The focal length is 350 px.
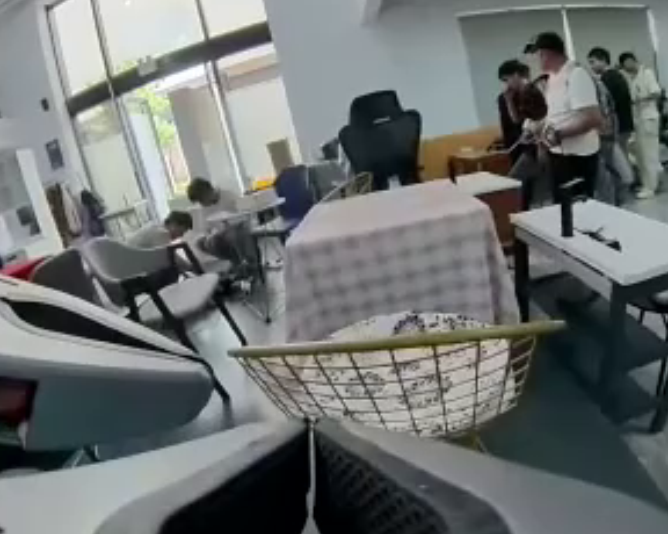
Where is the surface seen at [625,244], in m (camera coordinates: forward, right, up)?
(1.038, 1.017, 0.064)

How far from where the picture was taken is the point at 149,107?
4463 mm

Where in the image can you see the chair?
(407, 358)

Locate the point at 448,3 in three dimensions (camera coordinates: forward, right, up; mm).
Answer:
(3848, 1577, 3454)

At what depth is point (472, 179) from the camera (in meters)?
2.435

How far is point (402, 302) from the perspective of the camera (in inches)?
42.81

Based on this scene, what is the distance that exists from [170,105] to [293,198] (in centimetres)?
216.2

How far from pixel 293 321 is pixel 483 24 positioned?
4.990 meters

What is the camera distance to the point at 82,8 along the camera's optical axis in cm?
385.4

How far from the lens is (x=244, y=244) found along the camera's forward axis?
278.7 cm

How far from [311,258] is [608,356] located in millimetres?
985

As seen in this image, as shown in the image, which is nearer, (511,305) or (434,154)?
(511,305)

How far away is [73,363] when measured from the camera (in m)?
0.083

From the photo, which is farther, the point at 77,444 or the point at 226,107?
the point at 226,107

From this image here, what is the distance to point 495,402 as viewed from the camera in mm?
522

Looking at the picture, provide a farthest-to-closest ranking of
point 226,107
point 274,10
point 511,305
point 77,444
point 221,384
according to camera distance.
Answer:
point 226,107
point 274,10
point 221,384
point 511,305
point 77,444

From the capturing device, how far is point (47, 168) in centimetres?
439.3

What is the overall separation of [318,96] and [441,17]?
1978 mm
